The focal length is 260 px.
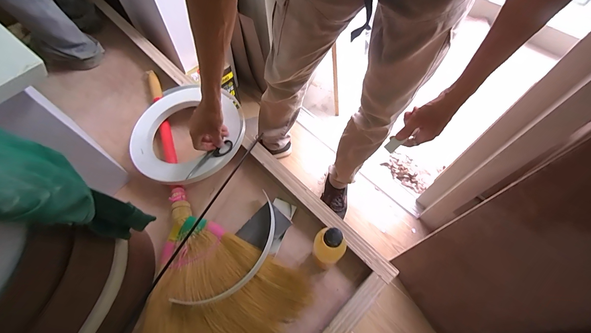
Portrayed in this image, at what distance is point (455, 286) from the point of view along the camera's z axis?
799mm

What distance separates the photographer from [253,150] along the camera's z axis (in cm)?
66.8

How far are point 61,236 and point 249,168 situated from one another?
397 mm

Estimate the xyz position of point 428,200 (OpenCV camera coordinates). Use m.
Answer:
(0.471, 0.119, 0.932)

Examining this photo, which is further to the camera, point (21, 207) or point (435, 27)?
point (435, 27)

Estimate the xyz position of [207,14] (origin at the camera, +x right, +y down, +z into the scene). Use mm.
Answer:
(-133, -230, 399)

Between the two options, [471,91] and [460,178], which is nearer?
[471,91]

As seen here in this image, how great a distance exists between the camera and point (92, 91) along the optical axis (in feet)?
2.71

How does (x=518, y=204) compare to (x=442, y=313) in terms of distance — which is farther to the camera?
(x=442, y=313)

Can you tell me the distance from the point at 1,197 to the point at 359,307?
1.707ft

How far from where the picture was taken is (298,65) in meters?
0.64

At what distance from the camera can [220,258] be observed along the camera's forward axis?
0.56m

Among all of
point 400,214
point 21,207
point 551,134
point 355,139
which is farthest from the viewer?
point 400,214

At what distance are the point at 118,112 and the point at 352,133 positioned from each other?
702 millimetres

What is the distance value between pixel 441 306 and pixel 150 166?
947 mm

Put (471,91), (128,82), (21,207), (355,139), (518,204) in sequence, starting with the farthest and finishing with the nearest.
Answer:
(128,82) → (355,139) → (518,204) → (471,91) → (21,207)

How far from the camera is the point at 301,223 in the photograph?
2.013 feet

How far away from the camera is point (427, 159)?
118.0cm

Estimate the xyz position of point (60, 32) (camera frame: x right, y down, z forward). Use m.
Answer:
(-0.678, -0.384, 0.759)

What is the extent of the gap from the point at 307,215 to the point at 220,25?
420mm

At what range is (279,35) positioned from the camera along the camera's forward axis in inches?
24.32

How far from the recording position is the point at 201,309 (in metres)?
0.52

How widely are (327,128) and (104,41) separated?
3.232 feet
